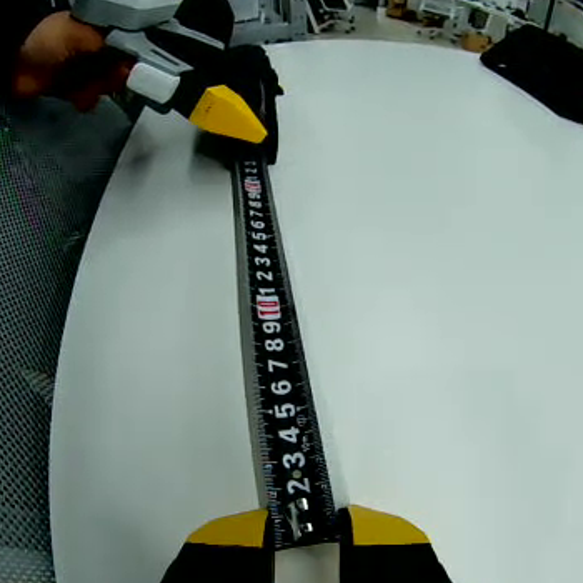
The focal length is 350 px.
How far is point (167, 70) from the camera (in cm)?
16.6
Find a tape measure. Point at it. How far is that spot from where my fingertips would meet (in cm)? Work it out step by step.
Where the fingertips would meet: at (318, 494), depth ≈ 12.5 cm
Tape measure: at (292, 465), depth ≈ 11.8 cm
Ahead = object depth - fingertip depth = 11.8 - 12.5 = -0.7 cm
Right of the fingertips ≈ -0.9 cm
Down from the fingertips ≈ -1.6 cm
Straight-line distance = √(ahead² + right² + down²) = √((-0.7)² + (-0.9)² + (-1.6)²) = 2.0 cm
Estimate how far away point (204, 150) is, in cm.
23.9
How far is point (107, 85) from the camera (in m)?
0.188
